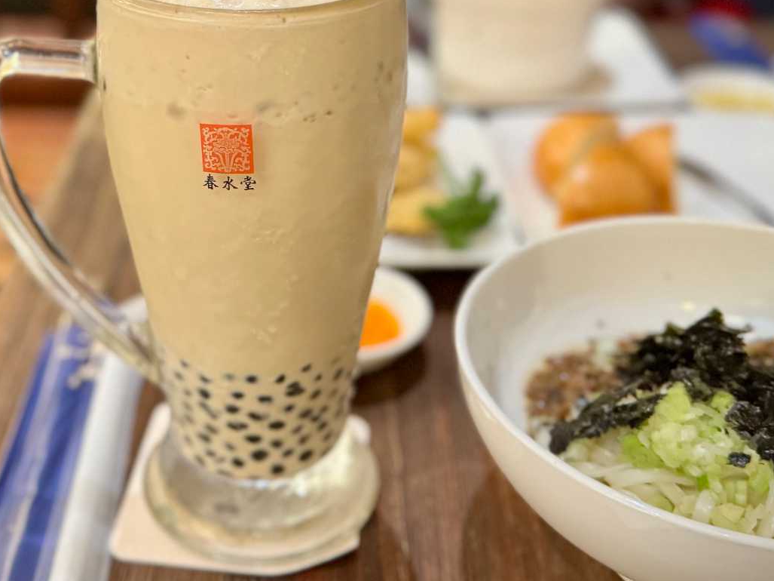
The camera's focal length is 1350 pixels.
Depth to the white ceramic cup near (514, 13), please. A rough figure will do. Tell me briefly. Its depth is about 0.74 m.
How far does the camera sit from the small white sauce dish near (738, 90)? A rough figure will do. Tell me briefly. That's 0.75 m.
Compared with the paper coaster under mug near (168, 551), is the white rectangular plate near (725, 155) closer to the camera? no
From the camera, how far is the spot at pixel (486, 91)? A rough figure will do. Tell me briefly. I'd say 0.76 m.
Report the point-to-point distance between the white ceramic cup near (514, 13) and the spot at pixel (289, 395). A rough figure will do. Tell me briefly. About 0.38 m apart.
